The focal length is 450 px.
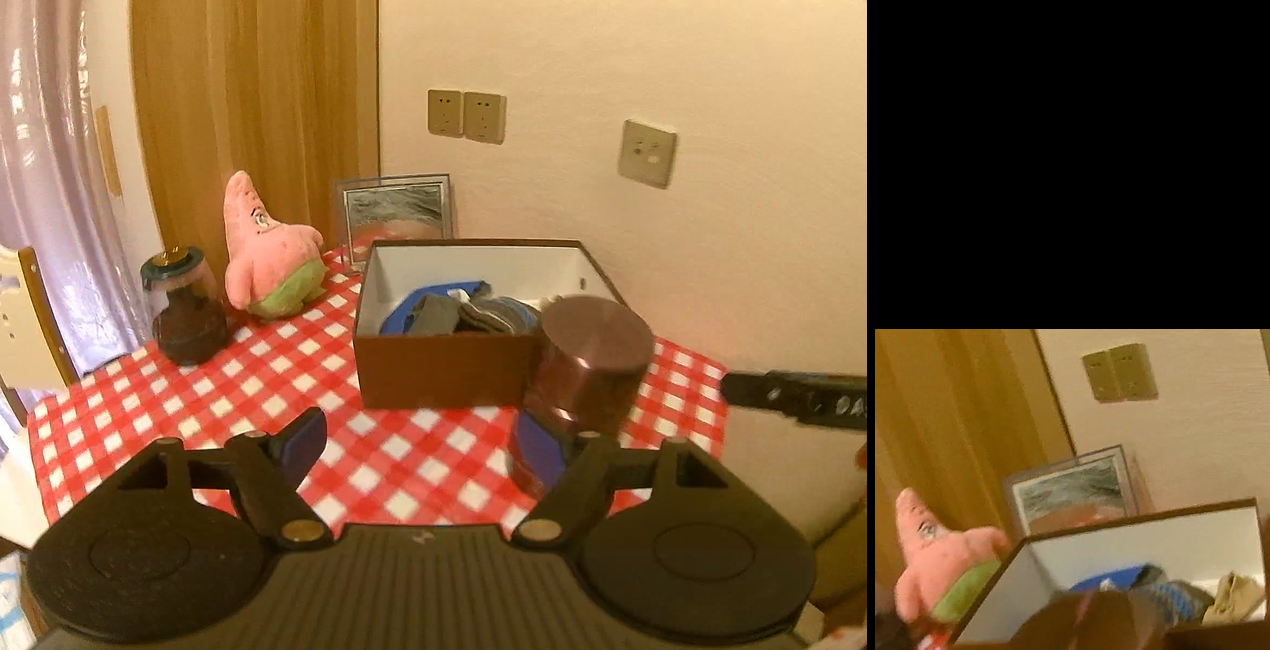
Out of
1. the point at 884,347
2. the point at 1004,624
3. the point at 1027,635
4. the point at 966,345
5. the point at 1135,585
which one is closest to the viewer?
the point at 1027,635

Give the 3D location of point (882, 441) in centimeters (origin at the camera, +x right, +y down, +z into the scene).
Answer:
(-33.5, -10.0, 76.0)

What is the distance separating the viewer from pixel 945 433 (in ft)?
2.682

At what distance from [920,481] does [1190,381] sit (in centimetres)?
49.8

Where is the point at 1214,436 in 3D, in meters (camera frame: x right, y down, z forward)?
(0.190, -0.077, 0.598)

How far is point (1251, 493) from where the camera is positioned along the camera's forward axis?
575 mm

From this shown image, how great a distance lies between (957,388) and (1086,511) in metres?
0.335

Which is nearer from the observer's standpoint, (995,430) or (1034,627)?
(1034,627)

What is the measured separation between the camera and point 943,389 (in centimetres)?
80.4

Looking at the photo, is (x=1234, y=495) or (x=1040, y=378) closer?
(x=1234, y=495)

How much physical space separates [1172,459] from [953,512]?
41.6cm

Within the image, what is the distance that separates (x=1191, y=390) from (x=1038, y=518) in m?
0.346

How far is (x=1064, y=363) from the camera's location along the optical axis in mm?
847

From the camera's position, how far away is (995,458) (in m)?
0.872

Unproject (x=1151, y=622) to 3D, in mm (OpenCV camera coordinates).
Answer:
(48, 80, 262)

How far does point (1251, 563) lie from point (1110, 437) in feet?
1.169

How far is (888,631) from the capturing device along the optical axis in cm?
68.1

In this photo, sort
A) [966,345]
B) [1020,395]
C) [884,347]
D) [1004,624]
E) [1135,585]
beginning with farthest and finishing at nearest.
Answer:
1. [1020,395]
2. [966,345]
3. [884,347]
4. [1135,585]
5. [1004,624]

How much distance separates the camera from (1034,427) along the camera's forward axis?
0.907m

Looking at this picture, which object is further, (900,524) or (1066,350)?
(1066,350)

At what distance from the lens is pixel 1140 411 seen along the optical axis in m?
0.717

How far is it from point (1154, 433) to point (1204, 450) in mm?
104

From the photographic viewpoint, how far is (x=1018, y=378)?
874 millimetres
